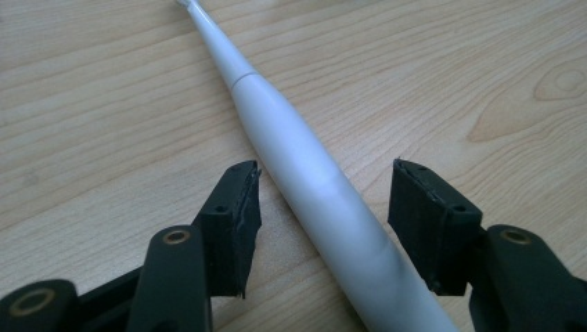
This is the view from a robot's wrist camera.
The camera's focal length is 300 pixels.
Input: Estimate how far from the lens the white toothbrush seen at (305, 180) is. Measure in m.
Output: The range from the camera to the white toothbrush seen at (305, 180) is 0.092 m.
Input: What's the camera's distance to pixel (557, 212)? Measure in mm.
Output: The z-distance from the camera to pixel (557, 212) is 139 mm.
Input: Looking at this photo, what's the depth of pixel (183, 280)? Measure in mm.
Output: The distance between the lens and pixel (183, 280) is 54 mm.
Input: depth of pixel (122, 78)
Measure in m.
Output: The estimated depth of pixel (122, 78) from the camera is 0.142 m.
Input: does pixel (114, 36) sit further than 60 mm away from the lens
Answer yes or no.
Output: yes
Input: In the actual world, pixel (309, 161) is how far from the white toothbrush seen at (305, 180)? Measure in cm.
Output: Straight-line distance, pixel (309, 161) to the white toothbrush seen at (305, 180): 0.6 cm.
